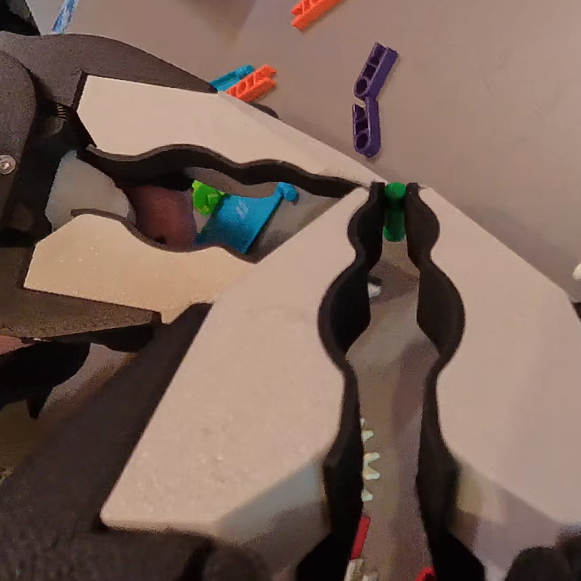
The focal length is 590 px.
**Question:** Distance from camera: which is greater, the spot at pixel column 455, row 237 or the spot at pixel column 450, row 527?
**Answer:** spot at pixel column 455, row 237

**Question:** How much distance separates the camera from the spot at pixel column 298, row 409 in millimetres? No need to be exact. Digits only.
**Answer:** 78

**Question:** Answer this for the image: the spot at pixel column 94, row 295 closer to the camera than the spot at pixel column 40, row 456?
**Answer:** No.

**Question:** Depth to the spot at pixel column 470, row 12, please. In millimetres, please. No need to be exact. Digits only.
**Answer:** 203

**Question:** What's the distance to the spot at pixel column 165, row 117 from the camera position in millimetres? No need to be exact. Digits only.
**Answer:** 190

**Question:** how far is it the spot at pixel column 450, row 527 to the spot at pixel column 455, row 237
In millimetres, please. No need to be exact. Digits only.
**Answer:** 51

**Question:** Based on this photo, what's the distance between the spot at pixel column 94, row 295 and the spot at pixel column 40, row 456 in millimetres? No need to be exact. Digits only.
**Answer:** 108

